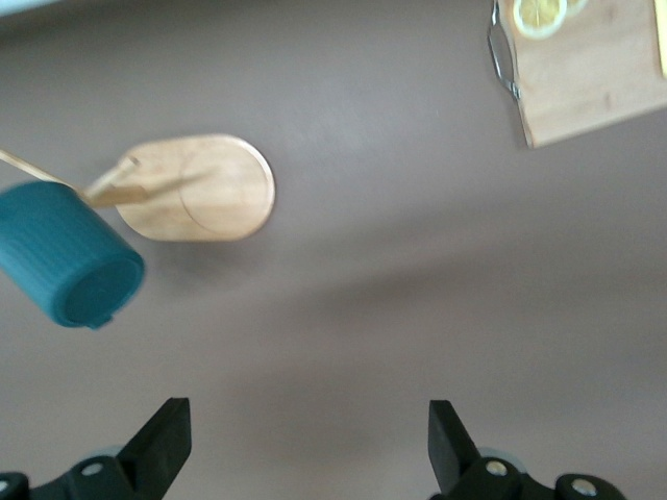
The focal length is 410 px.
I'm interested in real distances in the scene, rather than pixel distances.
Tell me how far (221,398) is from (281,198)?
31.2 centimetres

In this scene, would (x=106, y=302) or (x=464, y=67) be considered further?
(x=464, y=67)

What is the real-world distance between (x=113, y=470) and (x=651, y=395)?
704mm

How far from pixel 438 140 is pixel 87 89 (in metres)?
0.46

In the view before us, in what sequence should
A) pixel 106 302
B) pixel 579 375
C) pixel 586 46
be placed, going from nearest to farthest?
pixel 106 302 → pixel 586 46 → pixel 579 375

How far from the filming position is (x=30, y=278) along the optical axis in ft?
0.97

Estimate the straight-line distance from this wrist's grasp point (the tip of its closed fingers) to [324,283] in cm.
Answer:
39.5

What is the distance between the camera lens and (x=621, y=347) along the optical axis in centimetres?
55.8

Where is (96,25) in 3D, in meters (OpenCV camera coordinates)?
(-0.303, -0.289, 0.505)

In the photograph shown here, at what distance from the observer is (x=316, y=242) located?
0.55 metres

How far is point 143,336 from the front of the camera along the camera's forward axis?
0.59 m

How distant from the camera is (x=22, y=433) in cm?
62.6

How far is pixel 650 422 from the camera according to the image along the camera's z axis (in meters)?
0.58

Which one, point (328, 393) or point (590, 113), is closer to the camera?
point (590, 113)

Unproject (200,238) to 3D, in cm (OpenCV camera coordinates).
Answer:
(-18.5, -2.2, 54.7)

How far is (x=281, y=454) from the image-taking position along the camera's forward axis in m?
0.61

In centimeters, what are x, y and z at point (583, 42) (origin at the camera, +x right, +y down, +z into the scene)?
(28.9, -24.9, 46.9)

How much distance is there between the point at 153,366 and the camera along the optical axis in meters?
0.59

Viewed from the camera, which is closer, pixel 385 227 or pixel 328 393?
pixel 385 227

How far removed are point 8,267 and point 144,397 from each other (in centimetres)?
37.4

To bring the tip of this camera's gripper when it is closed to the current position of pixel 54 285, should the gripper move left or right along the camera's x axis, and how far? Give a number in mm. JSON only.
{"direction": "left", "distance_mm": 196}

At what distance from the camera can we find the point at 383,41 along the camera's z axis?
494mm

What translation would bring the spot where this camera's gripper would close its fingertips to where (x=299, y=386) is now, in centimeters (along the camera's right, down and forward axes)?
(-4.4, 13.2, 42.6)

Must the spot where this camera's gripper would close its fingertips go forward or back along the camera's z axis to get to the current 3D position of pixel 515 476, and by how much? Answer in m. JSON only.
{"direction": "back", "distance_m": 0.063}

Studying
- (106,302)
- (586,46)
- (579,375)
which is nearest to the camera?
(106,302)

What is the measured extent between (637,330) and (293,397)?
0.49 metres

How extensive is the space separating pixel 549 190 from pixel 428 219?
0.16 meters
